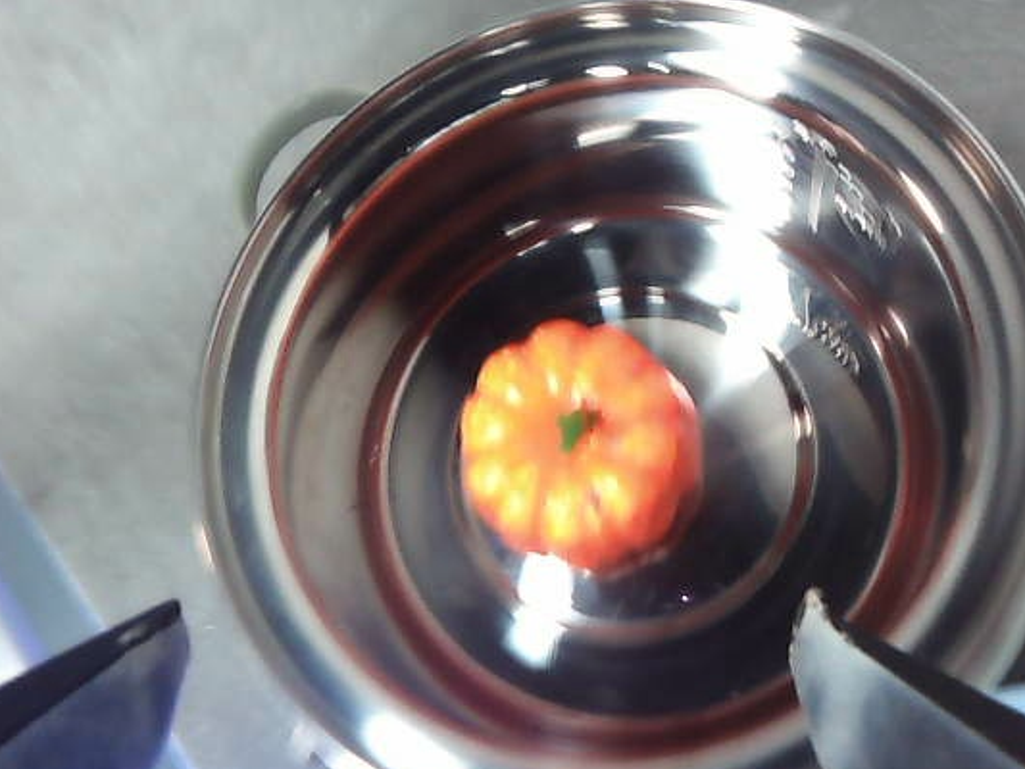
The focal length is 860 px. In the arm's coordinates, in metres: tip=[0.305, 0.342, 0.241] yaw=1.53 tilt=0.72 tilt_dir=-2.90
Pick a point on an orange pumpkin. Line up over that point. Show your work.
Orange pumpkin: pixel (577, 445)
Where the gripper would land: (606, 688)
Error right in the picture ~ -0.002 m
Error up in the picture ~ 0.069 m
Picture right, in the arm's axes = (cos(yaw), sin(yaw)) = (cos(1.53), sin(1.53)) = (0.041, 0.999)
Picture up, in the arm's axes = (-sin(yaw), cos(yaw)) = (-0.999, 0.041)
Move = error right * picture right + error up * picture up = -0.002 * (0.041, 0.999) + 0.069 * (-0.999, 0.041) = (-0.069, 0.001) m
Target = tip + move = (0.305, 0.342) + (-0.069, 0.001) = (0.236, 0.343) m
Distance to move = sqrt((-0.069)**2 + 0.001**2) = 0.069 m
Lined up already (within 0.02 m)? 0.069 >= 0.02, so no
